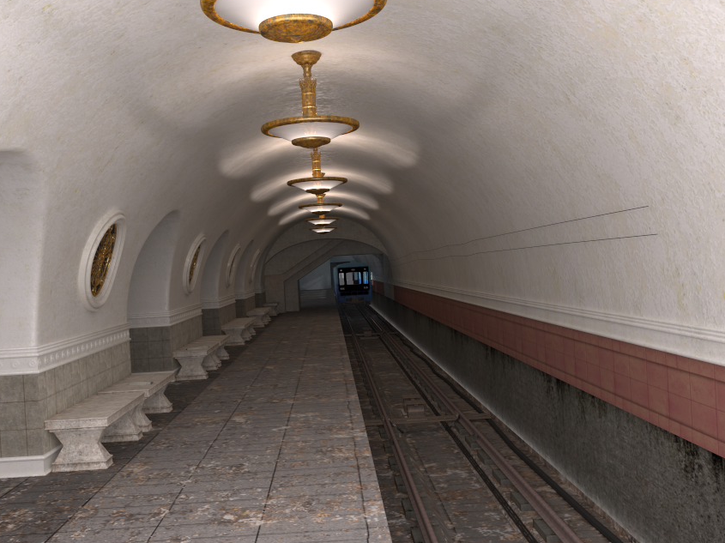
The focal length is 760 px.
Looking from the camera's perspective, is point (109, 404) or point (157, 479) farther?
point (109, 404)

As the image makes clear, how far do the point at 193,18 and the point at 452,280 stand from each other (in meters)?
11.7

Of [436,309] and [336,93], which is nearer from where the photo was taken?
[336,93]

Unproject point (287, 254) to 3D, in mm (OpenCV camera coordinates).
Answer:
(-3213, -738, 32646)

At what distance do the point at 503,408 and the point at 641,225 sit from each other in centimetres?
727

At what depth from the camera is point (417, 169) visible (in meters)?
13.2

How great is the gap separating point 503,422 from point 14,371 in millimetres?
8504

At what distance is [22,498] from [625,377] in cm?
555

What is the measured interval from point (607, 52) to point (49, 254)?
17.3 feet

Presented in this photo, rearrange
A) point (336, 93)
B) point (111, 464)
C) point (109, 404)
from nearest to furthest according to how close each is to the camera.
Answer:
1. point (111, 464)
2. point (109, 404)
3. point (336, 93)

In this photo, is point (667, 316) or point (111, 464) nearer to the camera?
point (667, 316)

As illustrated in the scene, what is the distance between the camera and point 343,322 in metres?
39.9

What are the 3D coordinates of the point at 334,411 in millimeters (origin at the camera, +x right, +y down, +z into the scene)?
(-361, 1778, 9659)

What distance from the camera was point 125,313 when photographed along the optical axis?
10.4 meters

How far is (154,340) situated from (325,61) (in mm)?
6945

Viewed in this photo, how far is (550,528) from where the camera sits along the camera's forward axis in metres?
7.74

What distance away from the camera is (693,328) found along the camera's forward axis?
230 inches

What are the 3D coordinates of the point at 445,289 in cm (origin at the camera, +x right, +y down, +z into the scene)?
(197, 43, 1806)

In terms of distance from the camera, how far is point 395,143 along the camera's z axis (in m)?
12.1

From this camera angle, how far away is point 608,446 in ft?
26.7

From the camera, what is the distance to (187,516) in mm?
5714

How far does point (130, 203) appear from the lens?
9.24 m

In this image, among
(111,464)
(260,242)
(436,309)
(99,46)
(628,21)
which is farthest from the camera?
(260,242)
